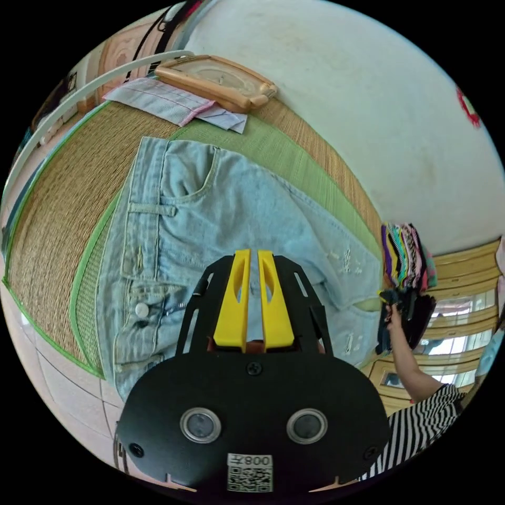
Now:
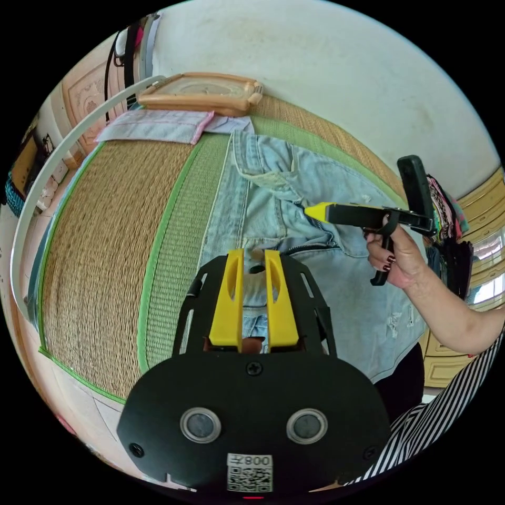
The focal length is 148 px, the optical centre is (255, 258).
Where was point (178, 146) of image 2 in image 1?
[166, 125]
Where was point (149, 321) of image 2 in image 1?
[85, 273]
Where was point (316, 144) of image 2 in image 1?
[300, 162]
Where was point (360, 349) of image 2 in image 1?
hidden
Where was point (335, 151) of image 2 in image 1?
[320, 173]
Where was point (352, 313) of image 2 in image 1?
hidden
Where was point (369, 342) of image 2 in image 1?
hidden
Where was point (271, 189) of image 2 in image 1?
moved
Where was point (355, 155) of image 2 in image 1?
[340, 184]
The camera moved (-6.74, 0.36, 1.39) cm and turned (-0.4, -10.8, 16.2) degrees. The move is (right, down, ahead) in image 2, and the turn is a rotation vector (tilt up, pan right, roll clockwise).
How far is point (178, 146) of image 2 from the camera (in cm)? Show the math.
Same point in image 1: (166, 125)
Lens distortion: too large to triangulate
Estimated depth ≈ 24.6 cm
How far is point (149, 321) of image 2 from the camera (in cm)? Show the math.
Same point in image 1: (85, 273)
Lens distortion: too large to triangulate
Estimated depth ≈ 16.4 cm
